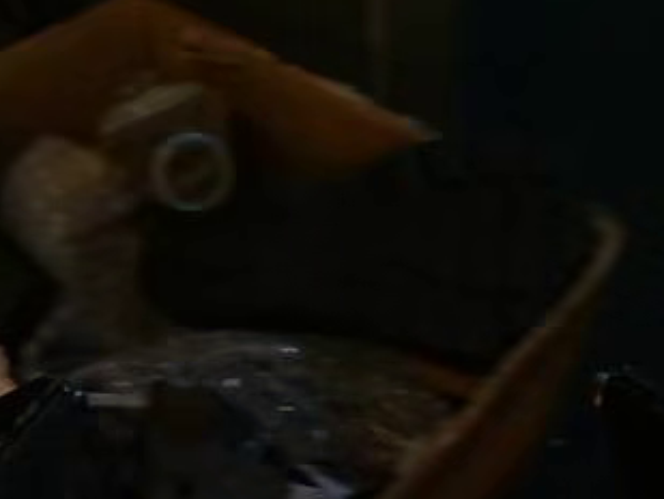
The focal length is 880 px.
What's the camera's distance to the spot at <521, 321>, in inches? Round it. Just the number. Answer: 14
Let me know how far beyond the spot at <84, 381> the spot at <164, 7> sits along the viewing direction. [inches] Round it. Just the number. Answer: 6
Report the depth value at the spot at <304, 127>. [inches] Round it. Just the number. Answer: 18
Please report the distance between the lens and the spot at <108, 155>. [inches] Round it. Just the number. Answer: 18
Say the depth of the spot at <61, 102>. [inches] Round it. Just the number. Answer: 19
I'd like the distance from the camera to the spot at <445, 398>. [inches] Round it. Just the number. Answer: 15
